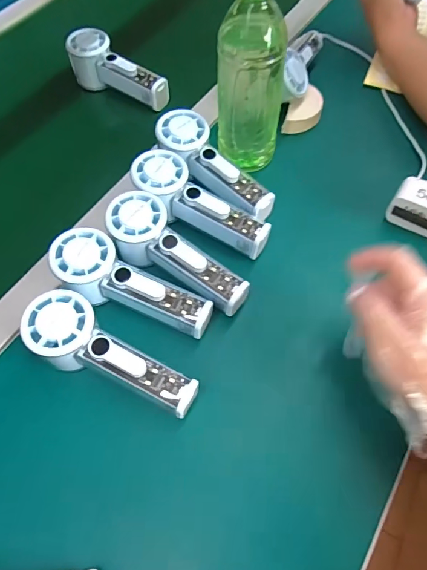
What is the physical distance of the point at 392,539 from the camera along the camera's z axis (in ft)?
2.715

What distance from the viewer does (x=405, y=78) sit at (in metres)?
0.522

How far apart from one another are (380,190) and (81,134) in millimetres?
442

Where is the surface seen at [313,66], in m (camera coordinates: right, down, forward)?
(0.142, -0.310, 0.579)

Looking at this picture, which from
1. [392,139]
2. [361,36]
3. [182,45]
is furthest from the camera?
[182,45]

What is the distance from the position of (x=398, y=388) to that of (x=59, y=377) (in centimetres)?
27.9

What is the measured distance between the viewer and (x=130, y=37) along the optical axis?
677 mm

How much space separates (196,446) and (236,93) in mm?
332

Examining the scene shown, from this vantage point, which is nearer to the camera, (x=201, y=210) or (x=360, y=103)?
(x=201, y=210)

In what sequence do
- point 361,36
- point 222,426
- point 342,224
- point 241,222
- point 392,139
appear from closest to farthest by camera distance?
point 222,426 → point 241,222 → point 342,224 → point 392,139 → point 361,36

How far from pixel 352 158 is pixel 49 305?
1.275ft

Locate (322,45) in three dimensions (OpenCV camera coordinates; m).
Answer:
(0.155, -0.340, 0.578)

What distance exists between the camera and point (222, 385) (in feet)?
1.225

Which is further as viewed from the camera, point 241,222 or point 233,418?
point 241,222

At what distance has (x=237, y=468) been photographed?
13.86 inches

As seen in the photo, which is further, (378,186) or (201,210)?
(378,186)

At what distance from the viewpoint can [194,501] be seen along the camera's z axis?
0.334 meters

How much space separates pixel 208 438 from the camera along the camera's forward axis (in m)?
0.357

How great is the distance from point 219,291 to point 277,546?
0.699ft

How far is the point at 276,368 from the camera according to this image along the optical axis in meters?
0.383

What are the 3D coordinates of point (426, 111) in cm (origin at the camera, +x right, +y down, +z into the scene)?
(26.7, -21.7, 51.0)

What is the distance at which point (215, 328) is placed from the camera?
1.270ft

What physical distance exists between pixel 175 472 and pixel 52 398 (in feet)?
0.412
